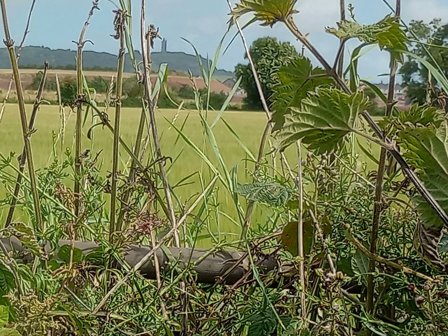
Give me the range from the camera to the green nettle leaf at pixel (321, 120).
about 830 mm

What distance is the spot at (415, 144) from the camera at?
about 840 mm

Tell me the distance between the camera and the spot at (289, 246).
about 1016 mm

Is it the spot at (322, 146) or the spot at (44, 288) that's farther from the camera?
the spot at (44, 288)

If you stretched a string from the green nettle leaf at pixel (321, 120) straight to the spot at (289, 246), how long would it be?
about 235 mm

Find the real distance, not the image one, between the spot at (322, 146) and the spot at (415, 144).
about 86 mm

